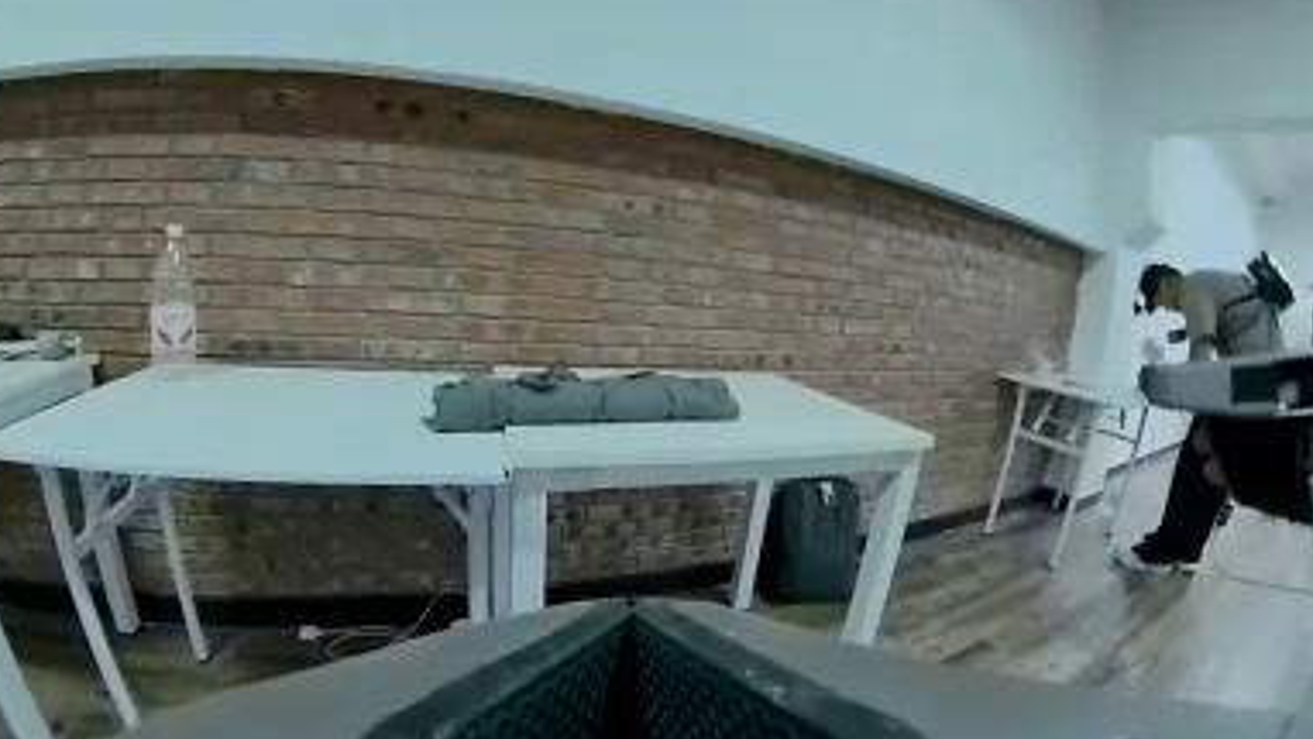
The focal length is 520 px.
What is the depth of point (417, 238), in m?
1.19
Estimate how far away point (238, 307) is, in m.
1.06
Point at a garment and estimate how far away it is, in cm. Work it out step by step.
Location: (582, 396)
Edge pixels: (433, 404), (729, 391)
Size in the image = sqrt((729 - 433)**2 + (404 - 391)**2) = 296 px
True size ~ 51.0 cm
Distance = focal length * true size / size in the image = 520 * 51.0 / 296 = 89.6 cm
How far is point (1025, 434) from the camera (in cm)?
199.3
